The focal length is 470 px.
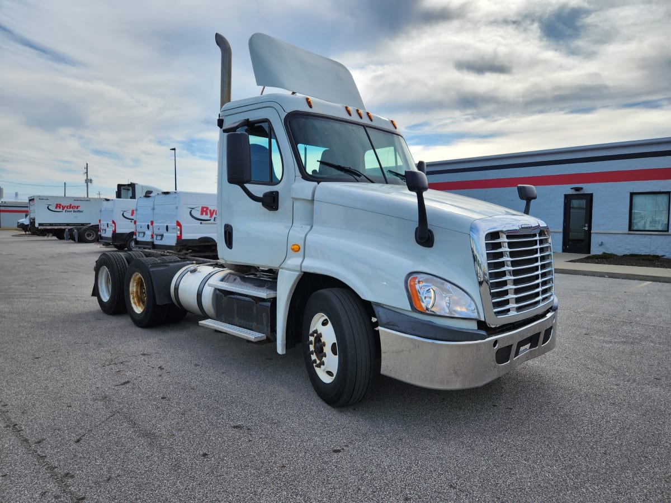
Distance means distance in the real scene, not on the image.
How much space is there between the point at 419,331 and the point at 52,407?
2.98m

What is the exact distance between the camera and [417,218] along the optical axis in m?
3.39

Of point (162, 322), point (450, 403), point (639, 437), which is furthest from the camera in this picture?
point (162, 322)

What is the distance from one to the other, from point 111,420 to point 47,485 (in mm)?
845

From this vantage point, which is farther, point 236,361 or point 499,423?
point 236,361

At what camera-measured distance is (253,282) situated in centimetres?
479

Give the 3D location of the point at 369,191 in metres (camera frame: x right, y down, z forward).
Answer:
(0.27, -0.48, 3.77)

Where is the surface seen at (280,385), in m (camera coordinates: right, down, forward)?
(-0.50, 1.22, 4.25)

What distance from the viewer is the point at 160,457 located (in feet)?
9.77

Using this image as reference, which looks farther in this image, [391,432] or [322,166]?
[322,166]

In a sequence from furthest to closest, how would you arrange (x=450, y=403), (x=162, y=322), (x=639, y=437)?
(x=162, y=322)
(x=450, y=403)
(x=639, y=437)

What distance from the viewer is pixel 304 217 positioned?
13.4 feet

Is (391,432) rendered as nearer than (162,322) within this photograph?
Yes

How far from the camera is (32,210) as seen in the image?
34969mm

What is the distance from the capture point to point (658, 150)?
53.3 feet

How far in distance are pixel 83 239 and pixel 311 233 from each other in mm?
30296

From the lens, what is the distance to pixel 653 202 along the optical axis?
16.7 meters

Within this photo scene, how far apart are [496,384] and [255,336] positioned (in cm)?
226

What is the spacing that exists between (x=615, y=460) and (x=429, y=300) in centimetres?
151

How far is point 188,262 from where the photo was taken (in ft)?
21.3

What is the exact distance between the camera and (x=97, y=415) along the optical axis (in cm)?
358

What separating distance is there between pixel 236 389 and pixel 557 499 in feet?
8.67

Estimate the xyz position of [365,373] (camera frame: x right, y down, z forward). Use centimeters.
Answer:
(23, 91, 347)
